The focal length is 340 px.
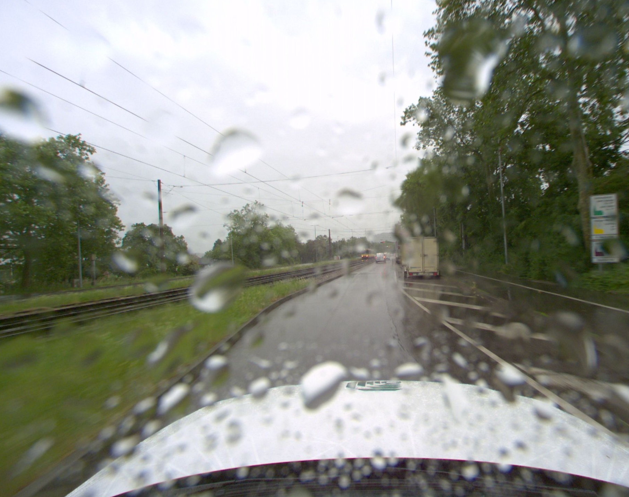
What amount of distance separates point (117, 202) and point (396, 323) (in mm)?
34086

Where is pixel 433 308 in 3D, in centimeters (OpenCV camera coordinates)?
(727, 360, 1930)

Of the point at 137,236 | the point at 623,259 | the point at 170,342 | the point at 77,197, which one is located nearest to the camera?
the point at 170,342

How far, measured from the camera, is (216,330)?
20.7 feet

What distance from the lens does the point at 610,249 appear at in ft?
31.6

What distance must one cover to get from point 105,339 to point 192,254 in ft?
161

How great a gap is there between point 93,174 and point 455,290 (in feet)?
116

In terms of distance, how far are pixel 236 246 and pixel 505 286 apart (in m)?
60.7

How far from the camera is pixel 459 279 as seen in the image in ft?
51.6

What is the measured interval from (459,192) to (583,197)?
19.9 m

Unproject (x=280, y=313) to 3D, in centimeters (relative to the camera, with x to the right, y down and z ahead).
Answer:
(-80, 168, 895)

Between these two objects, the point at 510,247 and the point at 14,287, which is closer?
the point at 510,247

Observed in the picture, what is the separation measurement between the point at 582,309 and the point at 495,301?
3.64m

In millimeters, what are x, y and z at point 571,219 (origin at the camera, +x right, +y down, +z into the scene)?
(8902, -1004, 10325)

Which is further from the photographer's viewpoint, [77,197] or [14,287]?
[14,287]

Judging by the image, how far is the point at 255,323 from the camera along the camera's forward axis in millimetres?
7809

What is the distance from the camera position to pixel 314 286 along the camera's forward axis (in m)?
16.5

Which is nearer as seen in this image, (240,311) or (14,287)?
(240,311)

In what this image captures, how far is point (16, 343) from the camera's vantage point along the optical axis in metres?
5.02

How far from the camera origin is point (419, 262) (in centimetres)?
1975

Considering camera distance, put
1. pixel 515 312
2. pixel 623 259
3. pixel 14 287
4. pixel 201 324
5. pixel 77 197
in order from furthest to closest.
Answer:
pixel 14 287, pixel 77 197, pixel 623 259, pixel 515 312, pixel 201 324

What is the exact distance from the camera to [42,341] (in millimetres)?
5365

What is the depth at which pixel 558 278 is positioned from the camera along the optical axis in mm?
11525
